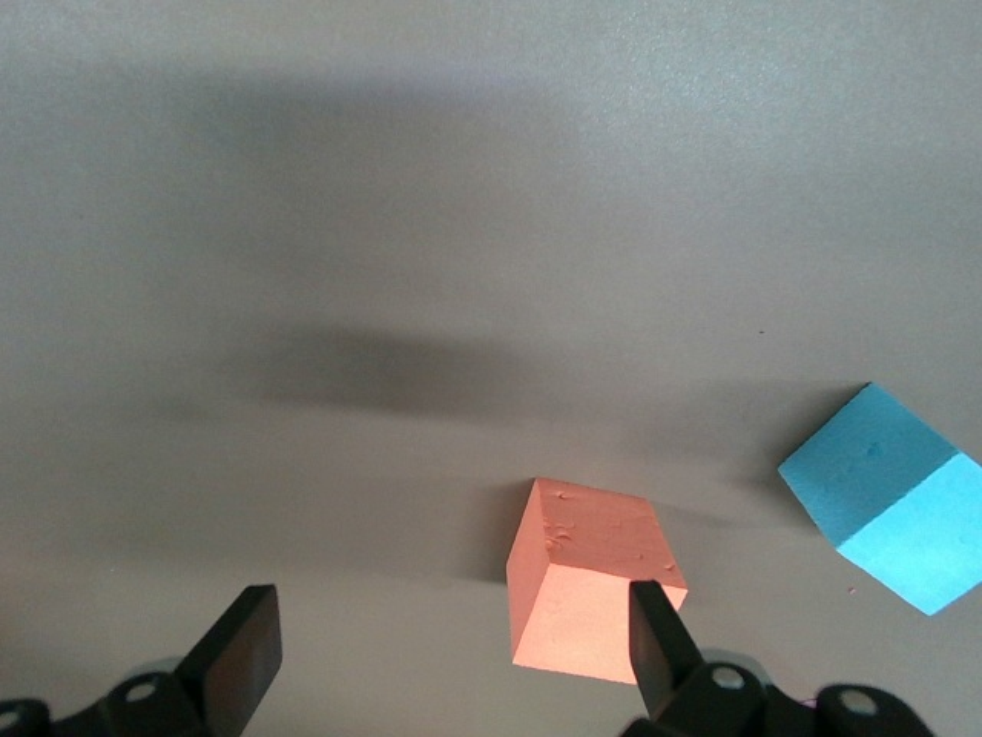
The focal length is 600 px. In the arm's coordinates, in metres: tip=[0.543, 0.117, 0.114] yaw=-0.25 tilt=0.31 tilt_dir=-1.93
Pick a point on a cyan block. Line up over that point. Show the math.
Cyan block: pixel (898, 499)
Where the gripper would land: (476, 393)
Gap right in the image ≈ 0.165 m
Gap up in the image ≈ -0.018 m
Image right, in the arm's axes = (cos(yaw), sin(yaw)) = (cos(-0.25), sin(-0.25)) = (0.969, -0.247)
Image up, in the arm's axes = (-sin(yaw), cos(yaw)) = (0.247, 0.969)
Move = gap right * image right + gap up * image up = 0.165 * (0.969, -0.247) + (-0.018) * (0.247, 0.969) = (0.155, -0.058) m
Target = tip + move = (0.543, 0.117) + (0.155, -0.058) = (0.698, 0.059) m
Length of the move = sqrt(0.155^2 + (-0.058)^2) = 0.165 m
Lined up already (within 0.02 m)? 0.165 >= 0.02, so no
